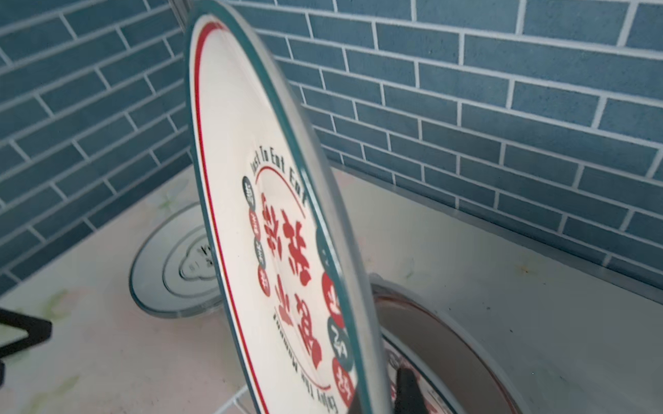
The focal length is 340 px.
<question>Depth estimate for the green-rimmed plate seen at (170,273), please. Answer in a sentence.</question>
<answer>From where the picture was taken, the green-rimmed plate seen at (170,273) is about 55.0 cm away.</answer>
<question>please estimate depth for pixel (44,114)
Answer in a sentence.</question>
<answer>Pixel (44,114) has a depth from the camera of 63.3 cm.</answer>
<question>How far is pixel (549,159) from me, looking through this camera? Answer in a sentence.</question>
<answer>Seen from the camera, pixel (549,159) lies at a depth of 38.6 cm.</answer>
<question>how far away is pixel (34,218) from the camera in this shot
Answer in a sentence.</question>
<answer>The distance between the lens and pixel (34,218) is 67.4 cm.</answer>
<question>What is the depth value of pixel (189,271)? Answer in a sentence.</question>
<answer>Measured from the camera, pixel (189,271) is 54.8 cm away.</answer>
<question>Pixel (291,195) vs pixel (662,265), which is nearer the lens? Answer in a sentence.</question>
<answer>Of pixel (291,195) and pixel (662,265), the shallower in depth is pixel (291,195).</answer>
